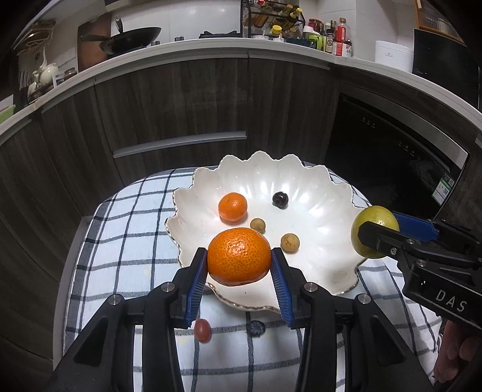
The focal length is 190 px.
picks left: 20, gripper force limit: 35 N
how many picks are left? There are 20 picks left.
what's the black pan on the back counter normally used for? frying or cooking food
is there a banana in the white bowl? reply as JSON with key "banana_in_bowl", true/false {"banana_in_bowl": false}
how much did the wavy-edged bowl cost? can't tell from the photo
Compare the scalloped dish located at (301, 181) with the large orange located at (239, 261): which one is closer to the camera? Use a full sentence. Comparing how far the scalloped dish located at (301, 181) and the large orange located at (239, 261) are from the camera, the nearer is the large orange.
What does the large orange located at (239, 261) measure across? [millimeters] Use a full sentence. The large orange located at (239, 261) measures 39 millimeters across.
